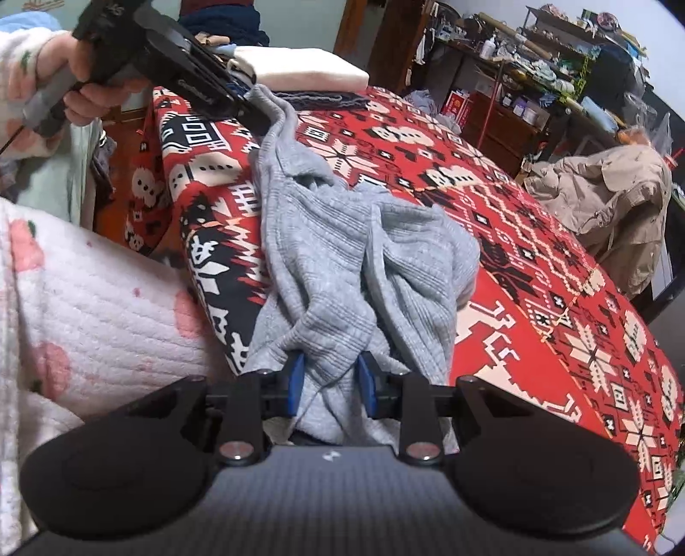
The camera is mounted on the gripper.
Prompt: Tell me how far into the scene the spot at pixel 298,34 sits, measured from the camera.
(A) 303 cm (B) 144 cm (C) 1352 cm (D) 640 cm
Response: B

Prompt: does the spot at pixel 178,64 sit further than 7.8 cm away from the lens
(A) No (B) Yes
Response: B

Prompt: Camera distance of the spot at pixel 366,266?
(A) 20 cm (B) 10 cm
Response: A

